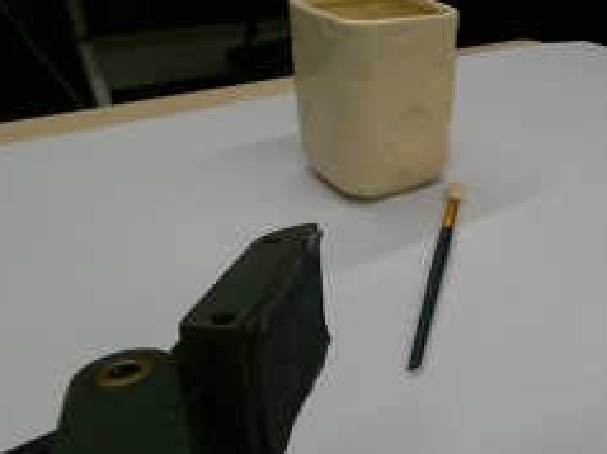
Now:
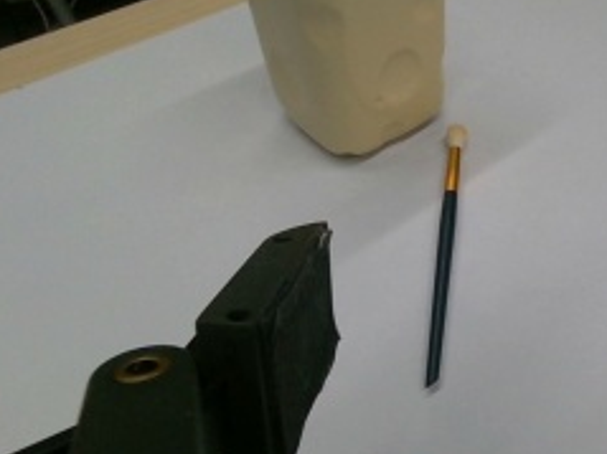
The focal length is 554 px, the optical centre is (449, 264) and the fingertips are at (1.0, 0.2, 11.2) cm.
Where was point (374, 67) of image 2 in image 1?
[391, 116]
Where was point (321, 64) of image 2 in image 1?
[347, 105]
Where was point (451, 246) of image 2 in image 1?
[444, 268]
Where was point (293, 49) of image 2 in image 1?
[325, 96]
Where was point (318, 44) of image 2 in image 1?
[347, 85]
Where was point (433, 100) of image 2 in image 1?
[437, 160]
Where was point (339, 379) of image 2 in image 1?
[327, 380]
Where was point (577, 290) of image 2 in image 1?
[563, 310]
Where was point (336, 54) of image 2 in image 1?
[361, 97]
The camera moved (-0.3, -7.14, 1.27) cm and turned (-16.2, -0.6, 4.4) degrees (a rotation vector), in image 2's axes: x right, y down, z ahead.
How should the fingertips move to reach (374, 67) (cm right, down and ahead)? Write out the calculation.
Match in image 1: (391, 116)
Lens distortion: small
Without the rotation = (391, 116) rotated by (16.2, 0.6, -4.4) degrees = (371, -65)
Parallax in y = -65 - 67 = -132 px
Pixels from centre = -65 - 264 = -329 px
Depth = (focal length * move down - pixels from centre * move ahead) / parallax = (554 * (-7.14) - (-329) * 1.27) / (-132) = (-3955.56 - (-417.83)) / (-132) = -3537.73 / (-132) = 26.8 cm
Right of the camera = (x - centre x) * depth / focal length = (374 - 449) * 26.8 / 554 = -3.6 cm
Down from the camera = (y - centre y) * depth / focal length = (67 - 264) * 26.8 / 554 = -9.5 cm
From the fingertips = (right, down, depth) - fingertips = (-3.6, -9.5, 26.8) - (1.0, 0.2, 11.2) = (-4.6, -9.7, 15.6) cm
Between the fingers? no
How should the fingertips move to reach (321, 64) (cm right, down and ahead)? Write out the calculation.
Match in image 1: (347, 105)
Lens distortion: small
Without the rotation = (347, 105) rotated by (16.2, 0.6, -4.4) degrees = (320, -74)
Parallax in y = -74 - 64 = -138 px
Pixels from centre = -74 - 264 = -338 px
Depth = (focal length * move down - pixels from centre * move ahead) / parallax = (554 * (-7.14) - (-338) * 1.27) / (-138) = (-3955.56 - (-429.26)) / (-138) = -3526.3 / (-138) = 25.6 cm
Right of the camera = (x - centre x) * depth / focal length = (321 - 449) * 25.6 / 554 = -5.9 cm
Down from the camera = (y - centre y) * depth / focal length = (64 - 264) * 25.6 / 554 = -9.2 cm
From the fingertips = (right, down, depth) - fingertips = (-5.9, -9.2, 25.6) - (1.0, 0.2, 11.2) = (-6.9, -9.4, 14.4) cm
Between the fingers? no
